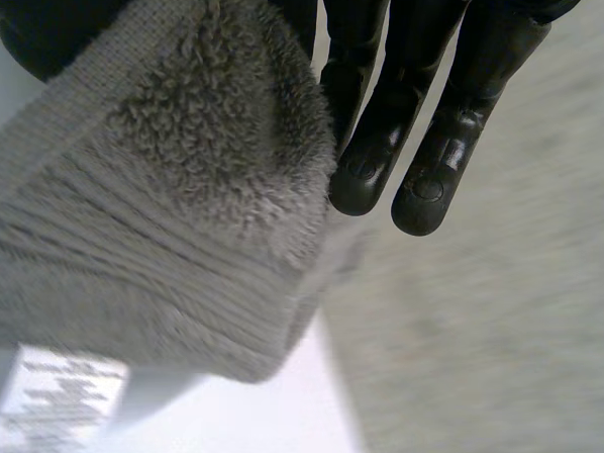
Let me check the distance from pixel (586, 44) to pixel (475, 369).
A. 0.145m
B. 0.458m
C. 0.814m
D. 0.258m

B

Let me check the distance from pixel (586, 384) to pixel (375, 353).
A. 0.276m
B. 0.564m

A

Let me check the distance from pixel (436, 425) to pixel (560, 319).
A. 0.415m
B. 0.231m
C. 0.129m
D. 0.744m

B

